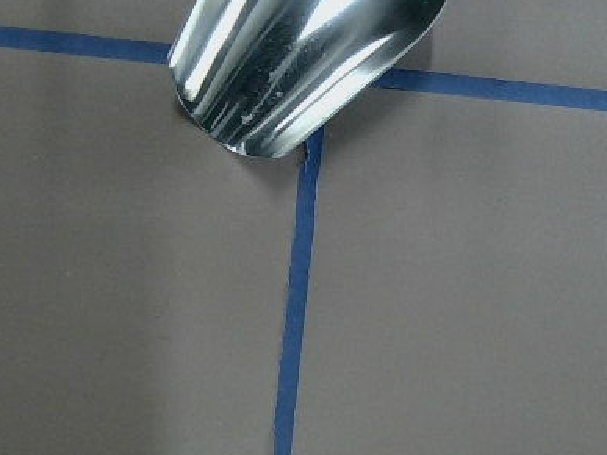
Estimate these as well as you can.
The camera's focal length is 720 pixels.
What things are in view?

A shiny, curved metal object like a scoop and strips of blue tape on a grey-brown surface.

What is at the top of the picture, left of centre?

It is a shiny, curved piece of metal that looks like a scoop.

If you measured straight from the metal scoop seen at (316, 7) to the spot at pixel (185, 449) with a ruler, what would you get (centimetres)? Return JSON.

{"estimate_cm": 22.4}

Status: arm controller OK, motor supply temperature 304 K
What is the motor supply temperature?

304 K

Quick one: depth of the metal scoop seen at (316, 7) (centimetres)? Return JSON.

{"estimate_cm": 33.4}

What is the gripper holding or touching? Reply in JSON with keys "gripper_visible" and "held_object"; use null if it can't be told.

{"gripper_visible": false, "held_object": null}

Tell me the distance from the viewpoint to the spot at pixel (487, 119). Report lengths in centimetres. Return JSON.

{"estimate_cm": 36.1}

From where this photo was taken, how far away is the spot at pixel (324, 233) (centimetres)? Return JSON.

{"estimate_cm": 36.0}

